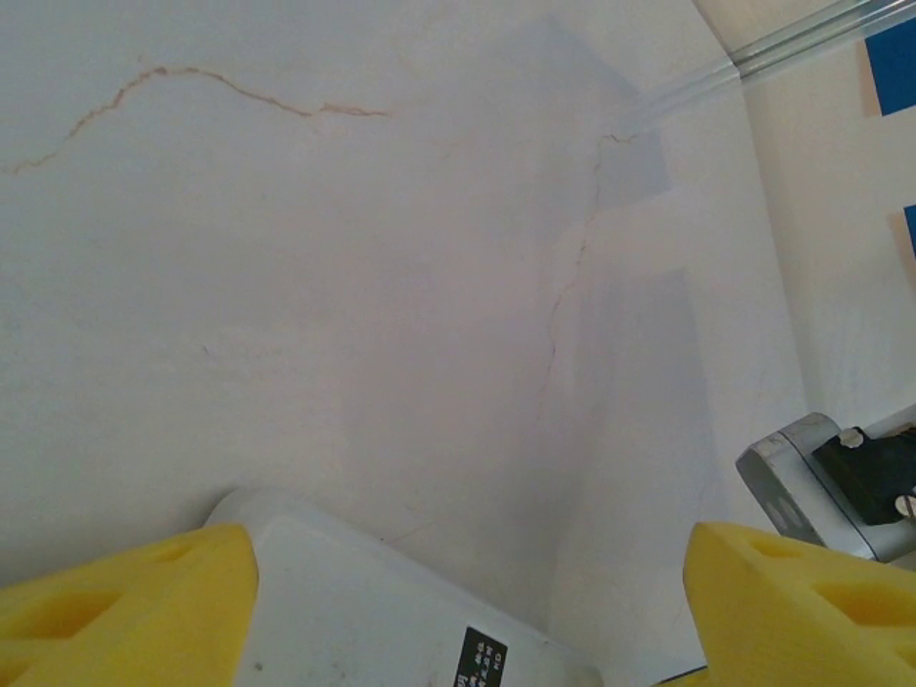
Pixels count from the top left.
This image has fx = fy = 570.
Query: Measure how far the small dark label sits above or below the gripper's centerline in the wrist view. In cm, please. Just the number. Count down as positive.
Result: +5.7
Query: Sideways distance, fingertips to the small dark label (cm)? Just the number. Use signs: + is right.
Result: +0.4
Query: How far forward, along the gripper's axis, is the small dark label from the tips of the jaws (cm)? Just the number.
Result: 2.0
